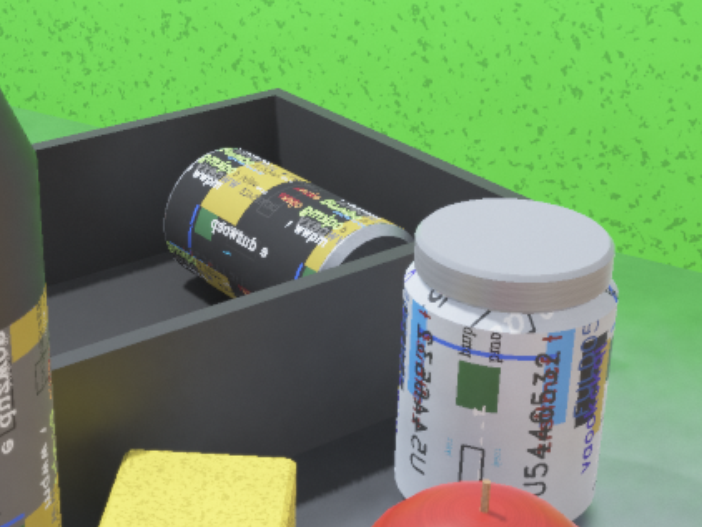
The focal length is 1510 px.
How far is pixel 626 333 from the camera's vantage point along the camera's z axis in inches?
28.45

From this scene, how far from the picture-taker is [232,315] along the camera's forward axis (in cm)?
56.6

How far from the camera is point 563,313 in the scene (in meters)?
0.529

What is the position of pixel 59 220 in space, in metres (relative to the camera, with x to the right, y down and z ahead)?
(-0.142, -0.021, 0.733)

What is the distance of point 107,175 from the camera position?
742 millimetres

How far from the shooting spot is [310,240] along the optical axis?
658 millimetres

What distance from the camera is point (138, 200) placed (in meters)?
0.760

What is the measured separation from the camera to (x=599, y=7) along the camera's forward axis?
3.151 ft

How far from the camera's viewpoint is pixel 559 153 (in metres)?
1.011
